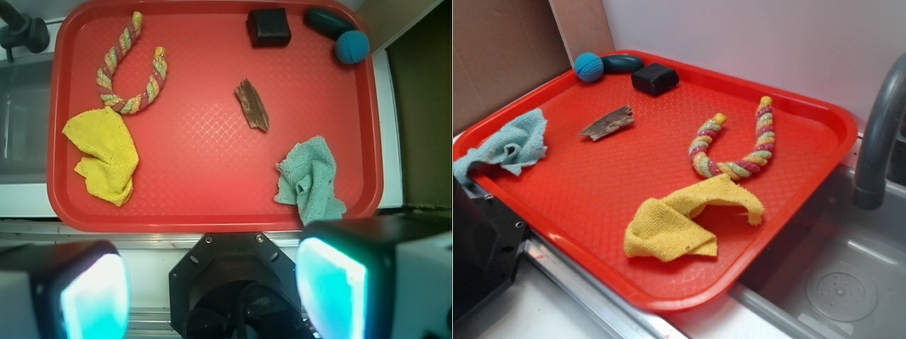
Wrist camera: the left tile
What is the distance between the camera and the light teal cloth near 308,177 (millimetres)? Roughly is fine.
277 millimetres
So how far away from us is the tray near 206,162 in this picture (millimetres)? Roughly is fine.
284 millimetres
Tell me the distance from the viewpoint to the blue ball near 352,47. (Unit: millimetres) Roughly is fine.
273 millimetres
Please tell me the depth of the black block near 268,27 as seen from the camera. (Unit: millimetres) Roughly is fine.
278 millimetres
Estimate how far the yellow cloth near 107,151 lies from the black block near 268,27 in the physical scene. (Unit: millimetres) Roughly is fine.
246 millimetres
